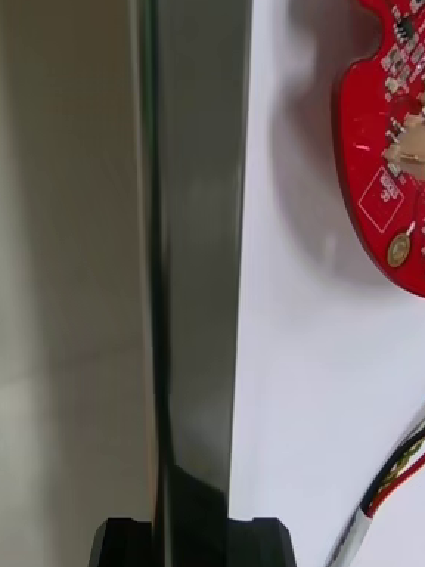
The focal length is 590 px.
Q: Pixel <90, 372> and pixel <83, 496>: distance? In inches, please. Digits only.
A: 1.4
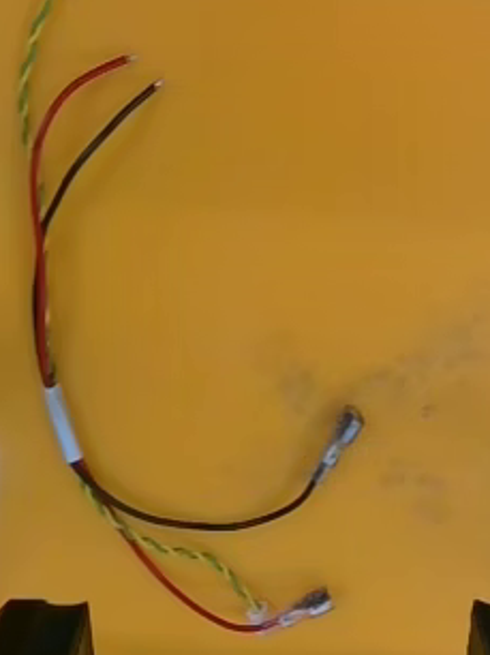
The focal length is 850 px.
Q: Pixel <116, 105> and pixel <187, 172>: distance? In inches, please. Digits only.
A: 0.9
